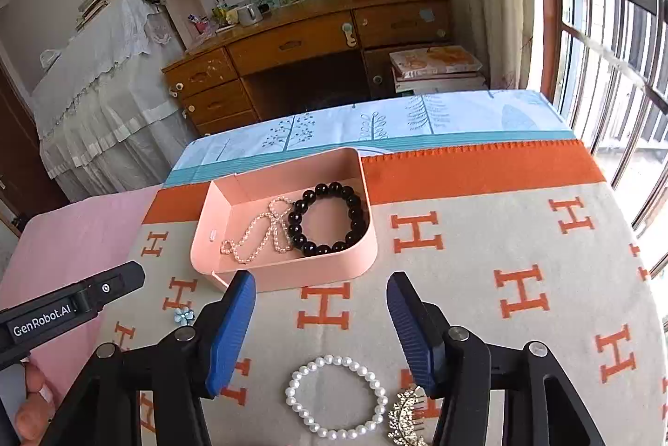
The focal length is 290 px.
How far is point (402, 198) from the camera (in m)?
0.289
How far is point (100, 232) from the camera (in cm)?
67.1
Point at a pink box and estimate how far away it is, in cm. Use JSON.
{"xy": [237, 198], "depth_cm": 34.6}
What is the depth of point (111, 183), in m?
1.429
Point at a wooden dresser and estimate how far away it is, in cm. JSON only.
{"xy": [330, 44], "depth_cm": 91.3}
